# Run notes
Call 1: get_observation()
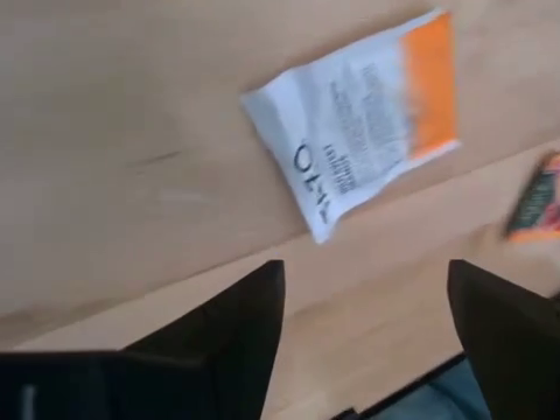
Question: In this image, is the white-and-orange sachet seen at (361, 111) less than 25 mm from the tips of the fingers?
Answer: Nope

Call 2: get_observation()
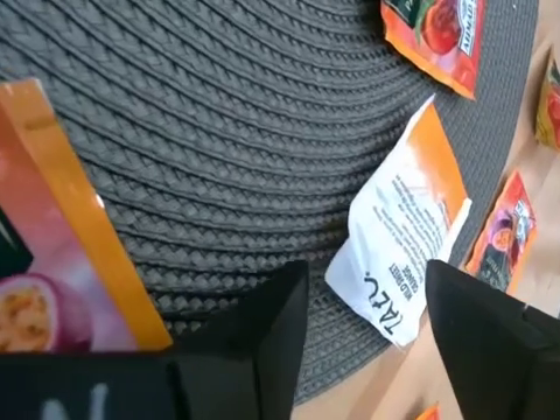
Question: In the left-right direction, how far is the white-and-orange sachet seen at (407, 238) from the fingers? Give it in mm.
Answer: Right by 15 mm

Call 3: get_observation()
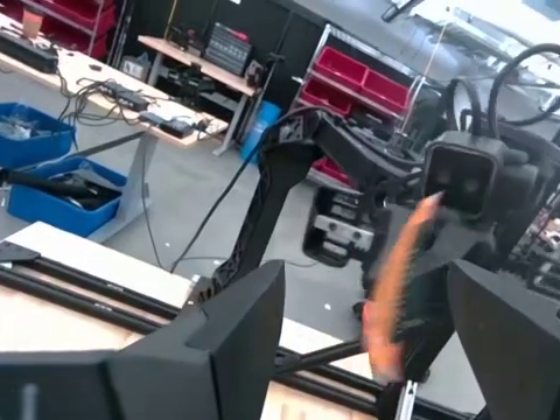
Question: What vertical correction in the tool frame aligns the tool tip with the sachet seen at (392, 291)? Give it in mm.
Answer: Down by 40 mm

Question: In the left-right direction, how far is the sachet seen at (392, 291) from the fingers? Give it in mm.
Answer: Right by 17 mm

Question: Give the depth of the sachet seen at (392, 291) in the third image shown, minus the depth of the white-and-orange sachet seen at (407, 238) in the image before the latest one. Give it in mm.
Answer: 48 mm

